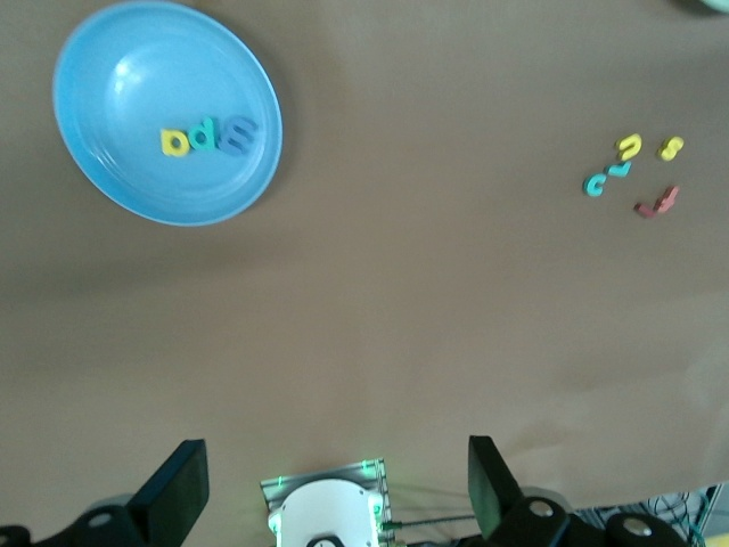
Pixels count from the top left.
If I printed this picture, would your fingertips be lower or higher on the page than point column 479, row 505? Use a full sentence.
The fingertips are higher in the picture.
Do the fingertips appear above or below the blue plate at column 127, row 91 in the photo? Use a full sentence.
The fingertips appear below the blue plate at column 127, row 91 in the photo.
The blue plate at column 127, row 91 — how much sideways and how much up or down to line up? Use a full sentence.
In the plane at right angles to the fingers, the tool must move to align with the blue plate at column 127, row 91 by 215 mm to the left and 214 mm up.
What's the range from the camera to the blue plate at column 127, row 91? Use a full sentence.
The z-distance from the camera to the blue plate at column 127, row 91 is 407 mm.
